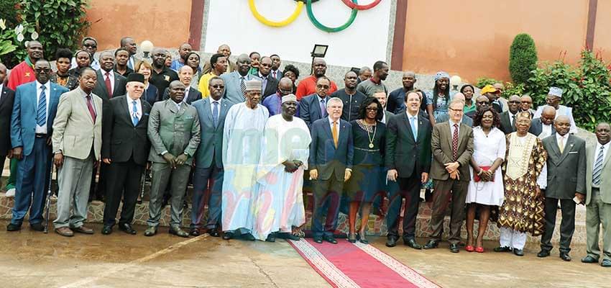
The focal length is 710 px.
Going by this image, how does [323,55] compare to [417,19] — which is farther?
[417,19]

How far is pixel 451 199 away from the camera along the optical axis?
8844 millimetres

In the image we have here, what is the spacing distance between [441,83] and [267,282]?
4349 millimetres

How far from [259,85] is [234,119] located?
50 centimetres

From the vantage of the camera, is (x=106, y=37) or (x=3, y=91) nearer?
(x=3, y=91)

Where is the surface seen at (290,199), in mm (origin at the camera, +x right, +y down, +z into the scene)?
(-182, 649, 8422)

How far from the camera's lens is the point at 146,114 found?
27.0 ft

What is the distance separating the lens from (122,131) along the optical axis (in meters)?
8.08

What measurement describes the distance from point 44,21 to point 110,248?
23.9 ft

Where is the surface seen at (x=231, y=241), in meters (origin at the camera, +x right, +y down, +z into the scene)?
(-0.85, 1.12, 8.23)

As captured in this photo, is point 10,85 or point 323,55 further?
point 323,55

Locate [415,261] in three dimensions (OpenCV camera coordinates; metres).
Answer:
(1.20, 1.29, 7.82)

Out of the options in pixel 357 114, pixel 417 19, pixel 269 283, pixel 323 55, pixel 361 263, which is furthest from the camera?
pixel 417 19

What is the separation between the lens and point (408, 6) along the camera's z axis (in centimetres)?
1547

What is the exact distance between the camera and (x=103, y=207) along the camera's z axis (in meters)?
8.68

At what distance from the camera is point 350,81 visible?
9.07 meters

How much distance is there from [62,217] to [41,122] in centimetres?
107

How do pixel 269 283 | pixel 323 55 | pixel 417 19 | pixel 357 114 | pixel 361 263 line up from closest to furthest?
pixel 269 283 < pixel 361 263 < pixel 357 114 < pixel 323 55 < pixel 417 19

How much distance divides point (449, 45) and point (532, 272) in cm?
877

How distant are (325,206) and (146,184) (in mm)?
2444

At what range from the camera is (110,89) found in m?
8.48

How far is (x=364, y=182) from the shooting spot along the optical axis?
8625mm

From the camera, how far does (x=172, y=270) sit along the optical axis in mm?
6535
